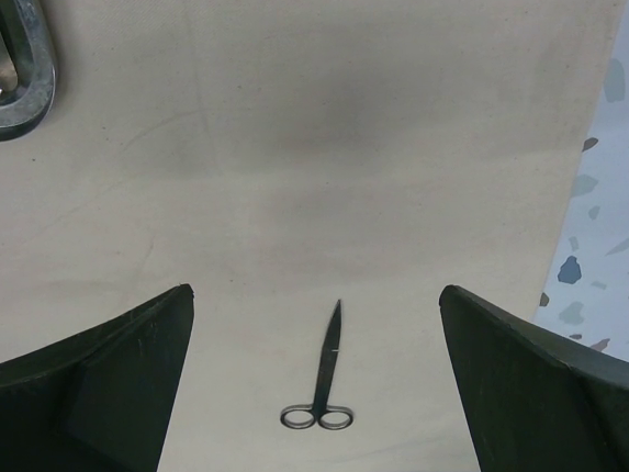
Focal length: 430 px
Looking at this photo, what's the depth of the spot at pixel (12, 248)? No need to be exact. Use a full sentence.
Looking through the camera, the spot at pixel (12, 248) is about 207 mm away.
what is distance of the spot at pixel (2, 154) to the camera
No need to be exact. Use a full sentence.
From the lens, the spot at pixel (2, 154) is about 177 mm away.
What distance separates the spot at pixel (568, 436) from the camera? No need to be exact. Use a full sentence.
From the viewpoint of this photo, the spot at pixel (568, 436) is 72 mm away.
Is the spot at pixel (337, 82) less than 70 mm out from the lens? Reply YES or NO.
NO.
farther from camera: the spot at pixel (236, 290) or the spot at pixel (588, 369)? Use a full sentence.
Of the spot at pixel (236, 290) and the spot at pixel (588, 369), the more remote from the camera is the spot at pixel (236, 290).
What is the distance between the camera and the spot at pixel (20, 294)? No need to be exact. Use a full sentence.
From the viewpoint of this photo, the spot at pixel (20, 294) is 226 mm away.
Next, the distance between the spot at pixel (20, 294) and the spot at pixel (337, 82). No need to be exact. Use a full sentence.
The distance separating the spot at pixel (20, 294) and the spot at pixel (337, 82) is roughly 196 mm.
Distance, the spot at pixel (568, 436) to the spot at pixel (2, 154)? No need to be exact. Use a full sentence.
The spot at pixel (568, 436) and the spot at pixel (2, 154) sit about 212 mm from each other.
